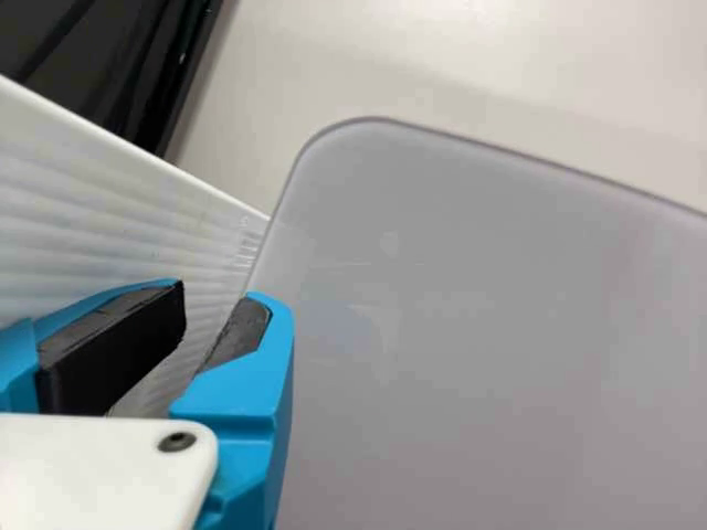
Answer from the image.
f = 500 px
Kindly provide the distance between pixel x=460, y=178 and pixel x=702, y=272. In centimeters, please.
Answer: 11.0 cm
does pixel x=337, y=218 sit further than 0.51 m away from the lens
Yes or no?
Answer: No
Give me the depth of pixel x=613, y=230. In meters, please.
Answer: 0.220 m
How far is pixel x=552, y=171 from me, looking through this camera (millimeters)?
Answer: 226 mm
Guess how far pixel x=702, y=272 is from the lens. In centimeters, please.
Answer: 21.3 cm
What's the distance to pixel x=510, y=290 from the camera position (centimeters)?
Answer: 22.5 cm
